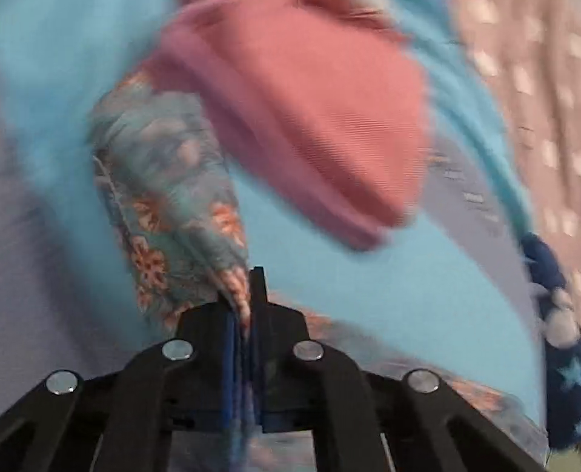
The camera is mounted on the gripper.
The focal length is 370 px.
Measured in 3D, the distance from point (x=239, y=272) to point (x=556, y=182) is 984 millimeters.
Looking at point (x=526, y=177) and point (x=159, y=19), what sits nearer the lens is point (x=159, y=19).
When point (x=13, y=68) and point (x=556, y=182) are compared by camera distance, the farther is point (x=556, y=182).
